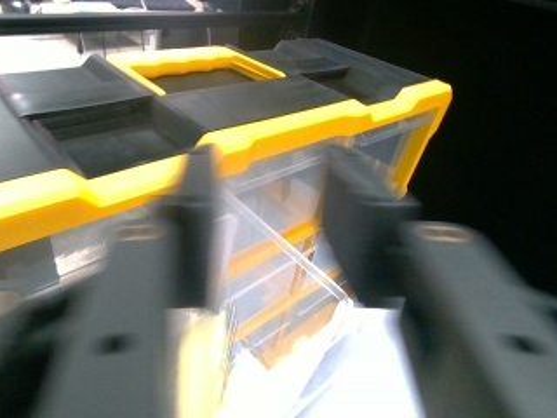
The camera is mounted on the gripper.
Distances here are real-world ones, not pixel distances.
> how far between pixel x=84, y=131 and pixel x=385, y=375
Around 0.420 m
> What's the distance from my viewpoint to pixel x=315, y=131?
Around 0.231 m
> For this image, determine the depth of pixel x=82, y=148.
Around 0.173 m
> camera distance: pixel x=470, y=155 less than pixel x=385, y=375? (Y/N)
N
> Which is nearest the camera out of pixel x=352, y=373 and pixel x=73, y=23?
Pixel x=352, y=373
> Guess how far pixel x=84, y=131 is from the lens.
Around 0.185 m
